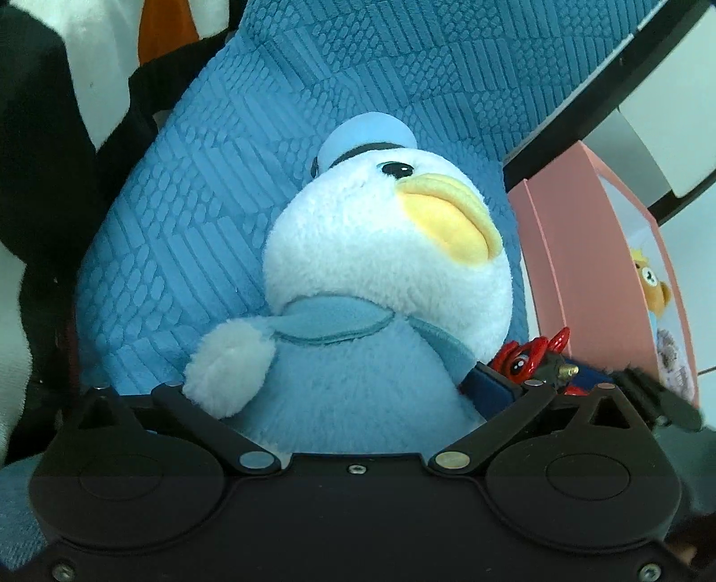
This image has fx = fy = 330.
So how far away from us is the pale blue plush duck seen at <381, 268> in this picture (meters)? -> 0.123 meters.
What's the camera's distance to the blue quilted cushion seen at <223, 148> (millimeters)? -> 219 millimeters.
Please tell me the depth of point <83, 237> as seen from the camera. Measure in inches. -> 5.3 inches.
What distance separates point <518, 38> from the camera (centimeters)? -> 24.1 centimeters.
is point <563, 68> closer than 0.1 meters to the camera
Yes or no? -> No.
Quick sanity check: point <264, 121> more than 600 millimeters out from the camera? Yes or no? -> No.
